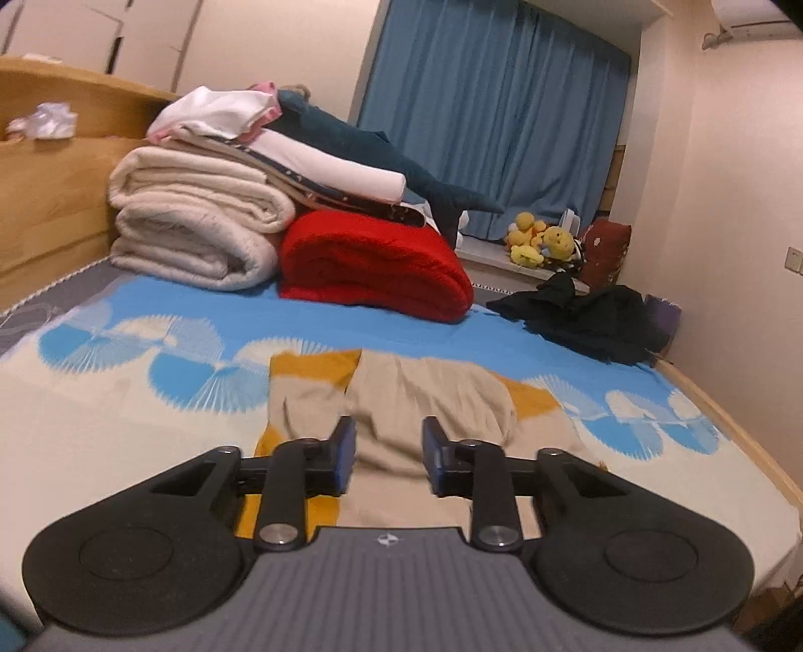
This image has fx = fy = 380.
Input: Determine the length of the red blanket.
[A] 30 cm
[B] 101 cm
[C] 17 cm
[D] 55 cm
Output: D
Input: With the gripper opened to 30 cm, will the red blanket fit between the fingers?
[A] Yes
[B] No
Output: A
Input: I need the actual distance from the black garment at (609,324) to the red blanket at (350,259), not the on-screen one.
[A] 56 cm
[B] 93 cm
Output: B
